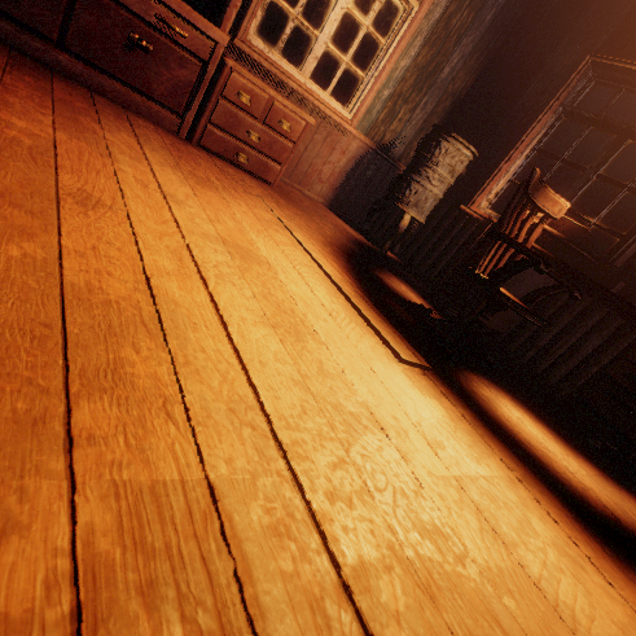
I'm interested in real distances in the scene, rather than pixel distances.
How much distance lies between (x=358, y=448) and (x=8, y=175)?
139 centimetres

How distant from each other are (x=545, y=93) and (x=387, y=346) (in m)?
3.88

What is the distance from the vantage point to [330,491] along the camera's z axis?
971 mm

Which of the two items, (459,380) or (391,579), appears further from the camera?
(459,380)

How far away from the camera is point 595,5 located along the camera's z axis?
4424 mm

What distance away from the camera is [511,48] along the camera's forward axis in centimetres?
497

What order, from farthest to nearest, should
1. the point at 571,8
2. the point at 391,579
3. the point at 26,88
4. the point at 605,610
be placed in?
the point at 571,8, the point at 26,88, the point at 605,610, the point at 391,579

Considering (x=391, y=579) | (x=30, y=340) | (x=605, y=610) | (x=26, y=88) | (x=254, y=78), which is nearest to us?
(x=30, y=340)

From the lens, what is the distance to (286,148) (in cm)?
391

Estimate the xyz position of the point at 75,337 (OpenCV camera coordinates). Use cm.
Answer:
(-54, 4, 88)

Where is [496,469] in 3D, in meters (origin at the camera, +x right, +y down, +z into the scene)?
(0.70, 0.61, 1.68)

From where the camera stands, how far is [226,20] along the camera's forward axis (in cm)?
319

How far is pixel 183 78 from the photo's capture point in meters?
3.23

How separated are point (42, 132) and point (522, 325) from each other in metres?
3.96

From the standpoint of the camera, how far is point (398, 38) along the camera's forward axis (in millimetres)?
4438

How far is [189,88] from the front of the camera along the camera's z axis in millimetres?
3292

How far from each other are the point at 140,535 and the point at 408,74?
5245 millimetres

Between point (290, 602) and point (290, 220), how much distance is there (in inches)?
113

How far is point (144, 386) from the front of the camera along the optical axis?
88 centimetres

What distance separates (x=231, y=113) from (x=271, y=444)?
10.7ft

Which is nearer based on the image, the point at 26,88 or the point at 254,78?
the point at 26,88

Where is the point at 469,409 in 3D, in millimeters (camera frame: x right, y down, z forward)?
(734, 460, 2087)

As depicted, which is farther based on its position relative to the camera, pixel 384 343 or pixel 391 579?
pixel 384 343
